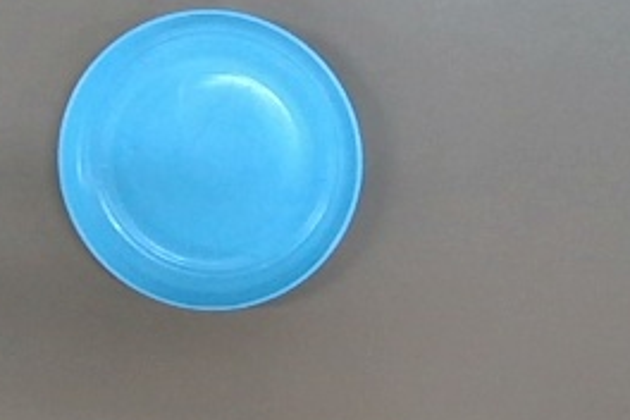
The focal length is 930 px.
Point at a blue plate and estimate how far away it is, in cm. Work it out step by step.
Pixel: (208, 161)
Opposite edges: (58, 161), (363, 161)
Apparent span = 363 - 58 = 305 px
Real span ≈ 20.0 cm
Depth = focal length · real span / apparent span = 930 · 20.0 / 305 = 61.0 cm
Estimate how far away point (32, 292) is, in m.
0.643
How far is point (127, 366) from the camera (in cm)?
65.0
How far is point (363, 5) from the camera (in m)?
0.607
